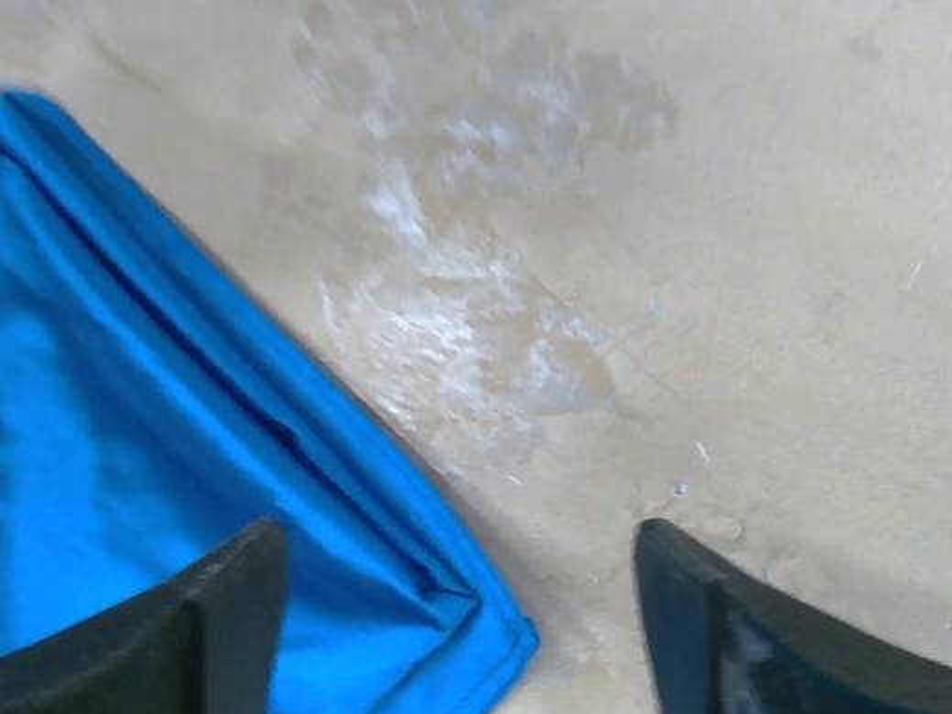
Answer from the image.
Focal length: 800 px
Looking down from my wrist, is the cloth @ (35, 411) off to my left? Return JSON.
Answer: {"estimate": true}
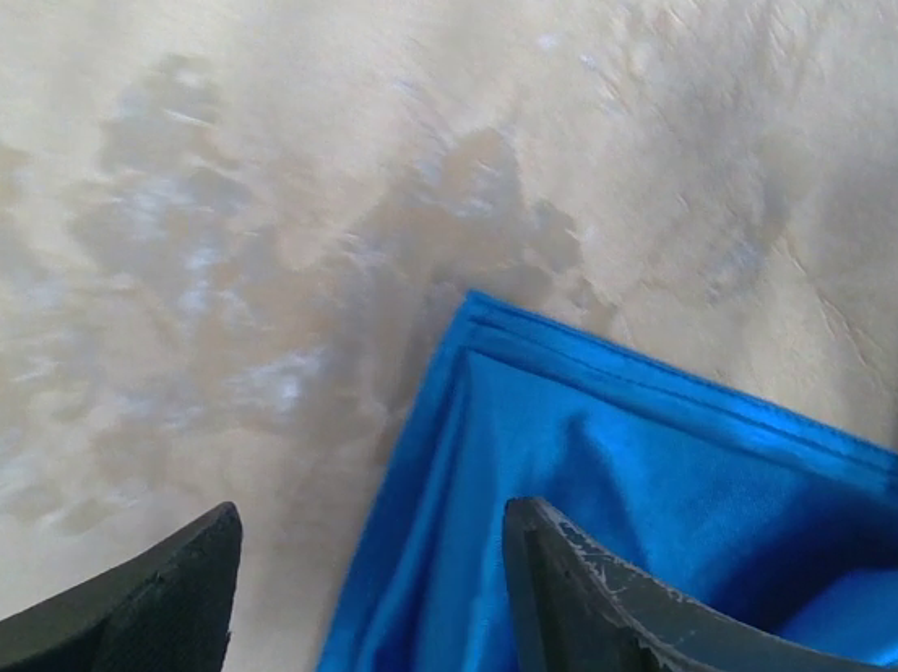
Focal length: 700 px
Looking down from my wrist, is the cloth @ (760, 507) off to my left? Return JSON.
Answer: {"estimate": false}
